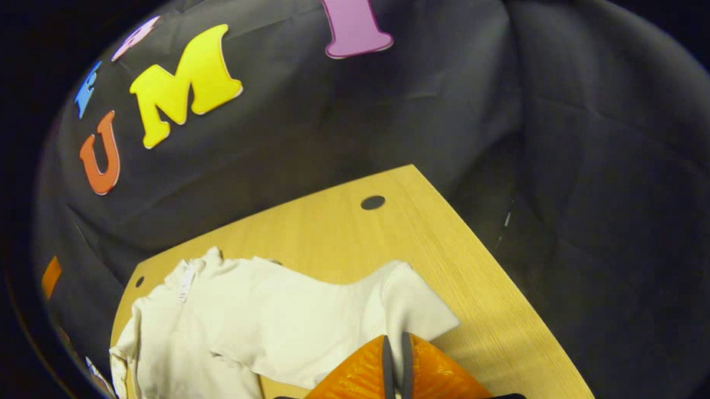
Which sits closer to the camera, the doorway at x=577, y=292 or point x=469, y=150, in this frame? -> No doorway in view, so I can't say.
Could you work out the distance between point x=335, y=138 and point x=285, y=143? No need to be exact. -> About 0.13 meters, straight-line.
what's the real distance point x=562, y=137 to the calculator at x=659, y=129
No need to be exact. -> I can't see the calculator here.
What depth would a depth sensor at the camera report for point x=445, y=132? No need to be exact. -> I'd say 0.62 meters.
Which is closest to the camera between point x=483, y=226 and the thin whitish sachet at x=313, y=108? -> I don't see the thin whitish sachet anywhere in the frame.
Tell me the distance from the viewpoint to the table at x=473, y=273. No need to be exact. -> The depth is 0.30 meters.
